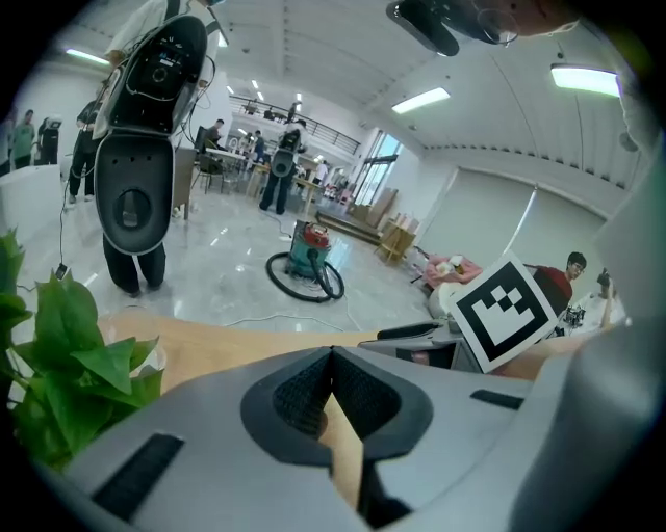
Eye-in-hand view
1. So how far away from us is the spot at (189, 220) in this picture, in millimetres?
Approximately 1361 millimetres
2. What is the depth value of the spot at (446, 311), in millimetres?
Approximately 1615 millimetres
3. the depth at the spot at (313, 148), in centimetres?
Approximately 564.1 centimetres
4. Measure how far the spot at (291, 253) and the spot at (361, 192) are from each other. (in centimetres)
Approximately 592.6 centimetres
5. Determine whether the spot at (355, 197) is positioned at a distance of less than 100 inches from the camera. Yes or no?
No
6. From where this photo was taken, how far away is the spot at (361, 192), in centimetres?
Approximately 618.7 centimetres
